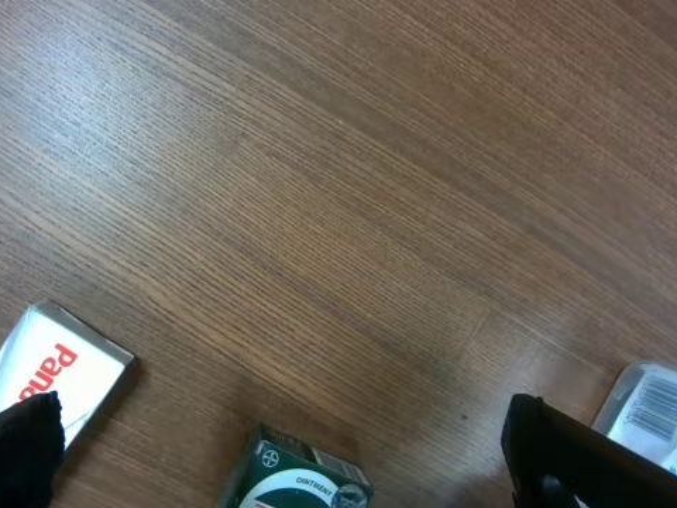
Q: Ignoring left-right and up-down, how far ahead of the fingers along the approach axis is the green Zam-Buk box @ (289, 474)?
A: 2.9 in more.
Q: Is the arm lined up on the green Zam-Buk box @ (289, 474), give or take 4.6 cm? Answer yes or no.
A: no
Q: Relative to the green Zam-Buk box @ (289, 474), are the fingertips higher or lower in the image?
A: In the image, the fingertips appear higher than the green Zam-Buk box @ (289, 474).
